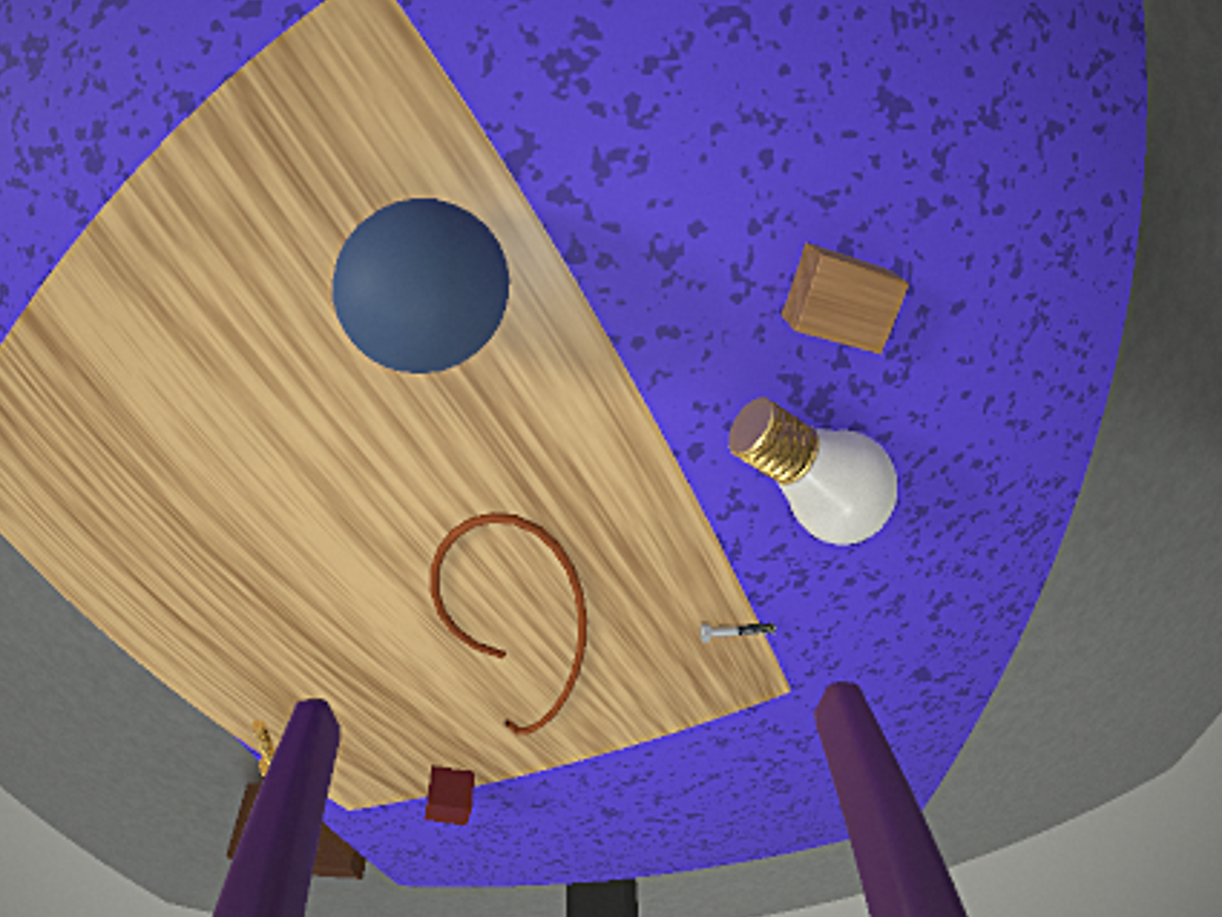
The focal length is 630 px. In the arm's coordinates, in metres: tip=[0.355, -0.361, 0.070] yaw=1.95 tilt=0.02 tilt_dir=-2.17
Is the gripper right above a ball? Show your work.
Ball: at (421, 286)
Where the gripper would land: (565, 345)
Gap right in the image: about -0.040 m
Gap up in the image: about 0.043 m
Image right, in the arm's axes = (cos(yaw), sin(yaw)) = (cos(1.95), sin(1.95)) = (-0.370, 0.929)
Image up, in the arm's axes = (-sin(yaw), cos(yaw)) = (-0.929, -0.370)
Move = gap right * image right + gap up * image up = -0.040 * (-0.370, 0.929) + 0.043 * (-0.929, -0.370) = (-0.025, -0.053) m
Target = tip + move = (0.355, -0.361) + (-0.025, -0.053) = (0.330, -0.414) m
Length of the move = sqrt((-0.025)^2 + (-0.053)^2) = 0.059 m
Lined up (within 0.02 m)? 0.059 >= 0.02, so no
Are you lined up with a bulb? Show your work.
Bulb: at (818, 469)
Where the gripper would land: (565, 345)
Gap right in the image: about 0.094 m
Gap up in the image: about -0.033 m
Image right, in the arm's axes = (cos(yaw), sin(yaw)) = (cos(1.95), sin(1.95)) = (-0.370, 0.929)
Image up, in the arm's axes = (-sin(yaw), cos(yaw)) = (-0.929, -0.370)
Move = gap right * image right + gap up * image up = 0.094 * (-0.370, 0.929) + (-0.033) * (-0.929, -0.370) = (-0.004, 0.100) m
Target = tip + move = (0.355, -0.361) + (-0.004, 0.100) = (0.351, -0.261) m
Length of the move = sqrt((-0.004)^2 + 0.100^2) = 0.100 m
Lined up (within 0.02 m)? 0.100 >= 0.02, so no
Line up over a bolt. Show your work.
Bolt: at (734, 630)
Where the gripper would land: (565, 345)
Gap right in the image: about 0.089 m
Gap up in the image: about -0.158 m
Image right, in the arm's axes = (cos(yaw), sin(yaw)) = (cos(1.95), sin(1.95)) = (-0.370, 0.929)
Image up, in the arm's axes = (-sin(yaw), cos(yaw)) = (-0.929, -0.370)
Move = gap right * image right + gap up * image up = 0.089 * (-0.370, 0.929) + (-0.158) * (-0.929, -0.370) = (0.114, 0.141) m
Target = tip + move = (0.355, -0.361) + (0.114, 0.141) = (0.469, -0.220) m
Length of the move = sqrt(0.114^2 + 0.141^2) = 0.181 m
Lined up before moving (within 0.02 m)? 0.181 >= 0.02, so no
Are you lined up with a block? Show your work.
Block: at (843, 300)
Where the gripper would land: (565, 345)
Gap right in the image: about 0.100 m
Gap up in the image: about 0.028 m
Image right, in the arm's axes = (cos(yaw), sin(yaw)) = (cos(1.95), sin(1.95)) = (-0.370, 0.929)
Image up, in the arm's axes = (-sin(yaw), cos(yaw)) = (-0.929, -0.370)
Move = gap right * image right + gap up * image up = 0.100 * (-0.370, 0.929) + 0.028 * (-0.929, -0.370) = (-0.063, 0.083) m
Target = tip + move = (0.355, -0.361) + (-0.063, 0.083) = (0.292, -0.278) m
Length of the move = sqrt((-0.063)^2 + 0.083^2) = 0.104 m
Lined up (within 0.02 m)? 0.104 >= 0.02, so no
